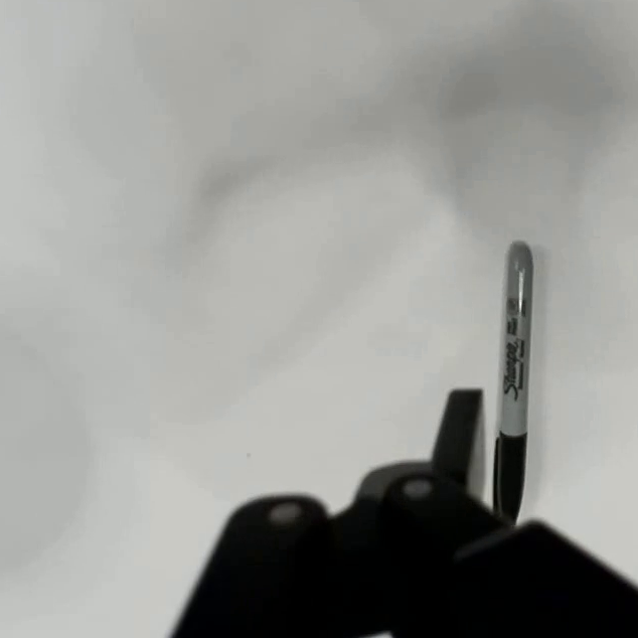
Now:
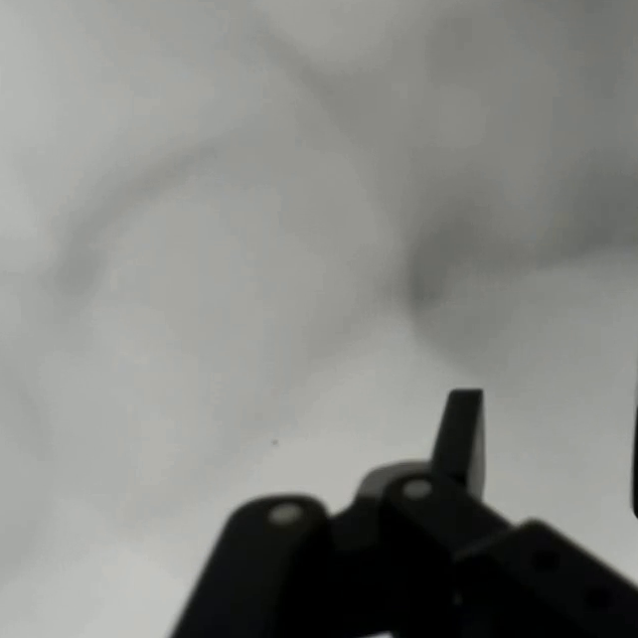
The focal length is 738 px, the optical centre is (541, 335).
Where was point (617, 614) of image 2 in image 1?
on the gripper
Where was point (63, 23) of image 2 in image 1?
[133, 190]
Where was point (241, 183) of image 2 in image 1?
[238, 289]
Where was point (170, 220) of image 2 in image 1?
[190, 310]
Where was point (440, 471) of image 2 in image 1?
on the gripper
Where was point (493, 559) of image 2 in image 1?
on the gripper
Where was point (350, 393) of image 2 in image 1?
[303, 424]
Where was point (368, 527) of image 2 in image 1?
on the gripper
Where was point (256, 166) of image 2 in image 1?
[249, 279]
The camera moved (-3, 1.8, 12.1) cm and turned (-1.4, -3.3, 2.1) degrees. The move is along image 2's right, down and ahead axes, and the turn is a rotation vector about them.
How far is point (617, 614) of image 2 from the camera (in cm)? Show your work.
In image 1: it moves with the camera, so can't triangulate
Estimated depth ≈ 8.2 cm
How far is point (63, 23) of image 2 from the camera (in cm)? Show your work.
In image 1: (133, 190)
Lens distortion: small
Without the rotation = (133, 190) rotated by (1.4, 3.3, -2.1) degrees = (180, 190)
Parallax in y = 190 − 23 = 167 px
Pixels from centre = 190 − 335 = -145 px
Depth = (focal length × move down − pixels from centre × move ahead) / parallax = (738 × 1.8 − (-145) × 12.1) / 167 = (1328.4 − (-1754.5)) / 167 = 3082.9 / 167 = 18.5 cm
